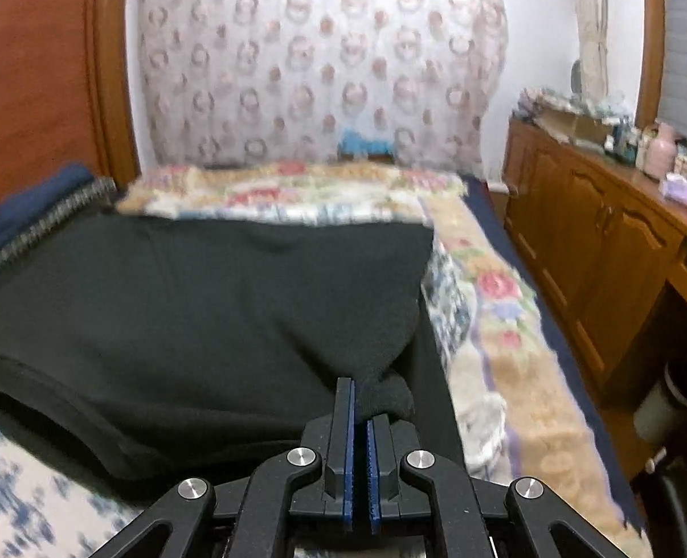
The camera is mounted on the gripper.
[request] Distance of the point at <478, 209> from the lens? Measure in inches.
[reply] 46.0 inches.
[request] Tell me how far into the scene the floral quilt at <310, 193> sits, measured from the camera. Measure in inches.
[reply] 49.2 inches.
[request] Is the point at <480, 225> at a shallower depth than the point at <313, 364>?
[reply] No.
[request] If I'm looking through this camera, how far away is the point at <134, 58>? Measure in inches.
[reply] 67.1 inches.
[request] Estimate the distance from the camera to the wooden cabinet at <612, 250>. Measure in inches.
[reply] 38.1 inches.
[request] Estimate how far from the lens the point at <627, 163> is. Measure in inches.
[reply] 42.9 inches.
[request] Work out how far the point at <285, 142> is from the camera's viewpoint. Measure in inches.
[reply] 81.5 inches.
